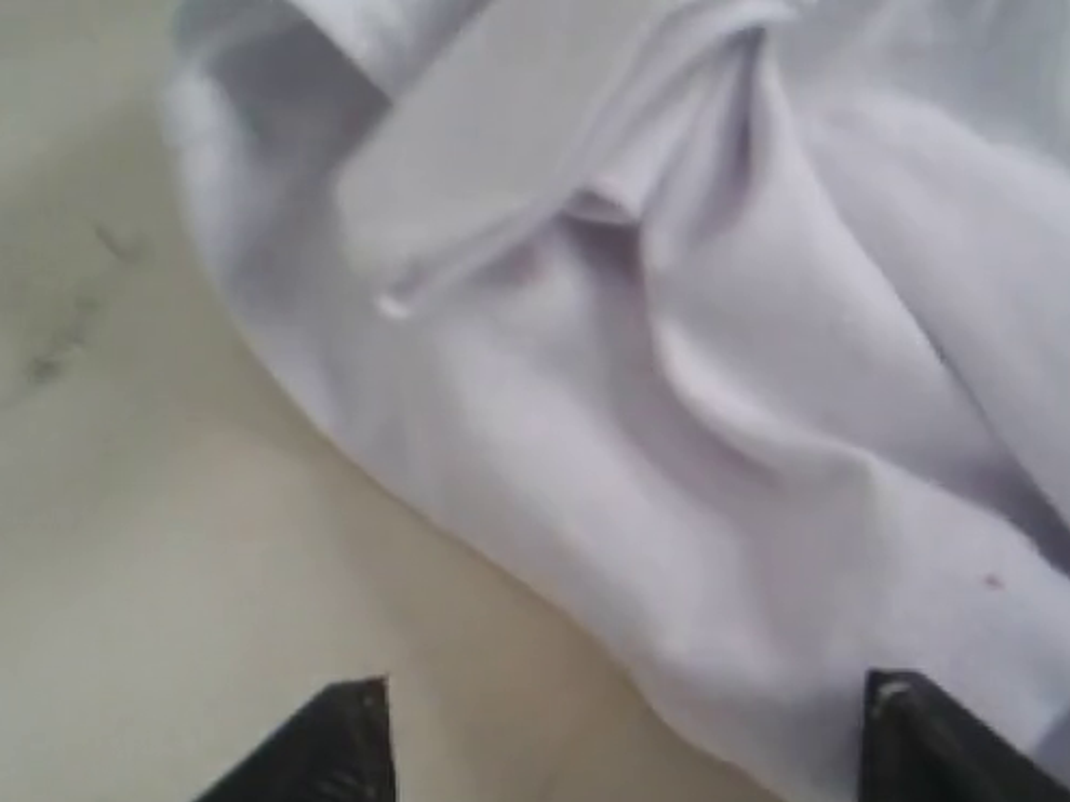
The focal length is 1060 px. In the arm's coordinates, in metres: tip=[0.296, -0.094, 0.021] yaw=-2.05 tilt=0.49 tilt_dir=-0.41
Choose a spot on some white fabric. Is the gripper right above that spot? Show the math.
White fabric: at (740, 312)
Spot straight below the gripper: (634, 719)
Gap right in the image: about 0.013 m
Gap up in the image: about 0.054 m
Image right, in the arm's axes = (cos(yaw), sin(yaw)) = (cos(-2.05), sin(-2.05)) = (-0.461, -0.887)
Image up, in the arm's axes = (-sin(yaw), cos(yaw)) = (0.887, -0.461)
Move = gap right * image right + gap up * image up = 0.013 * (-0.461, -0.887) + 0.054 * (0.887, -0.461) = (0.042, -0.036) m
Target = tip + move = (0.296, -0.094) + (0.042, -0.036) = (0.338, -0.130) m
Distance to move = sqrt(0.042^2 + (-0.036)^2) = 0.055 m
Lined up (within 0.02 m)? 0.055 >= 0.02, so no
